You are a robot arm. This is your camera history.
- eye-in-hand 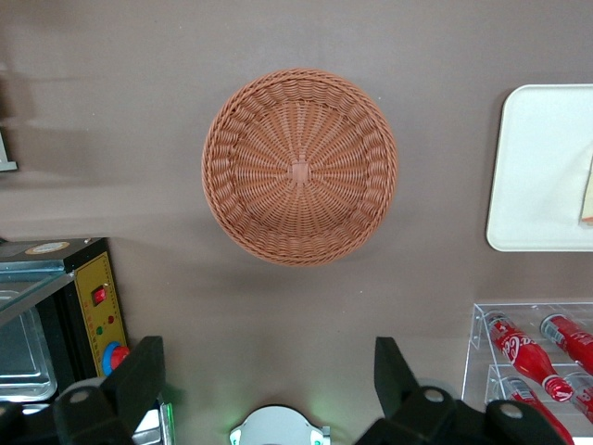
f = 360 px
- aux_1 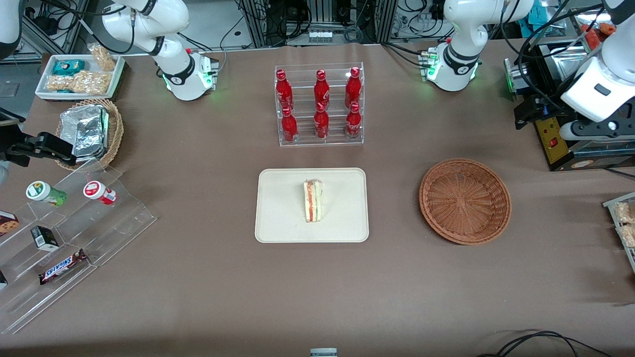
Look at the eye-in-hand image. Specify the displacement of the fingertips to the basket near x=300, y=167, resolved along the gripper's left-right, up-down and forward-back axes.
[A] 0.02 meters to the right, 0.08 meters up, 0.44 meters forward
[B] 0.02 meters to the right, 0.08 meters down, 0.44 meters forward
A
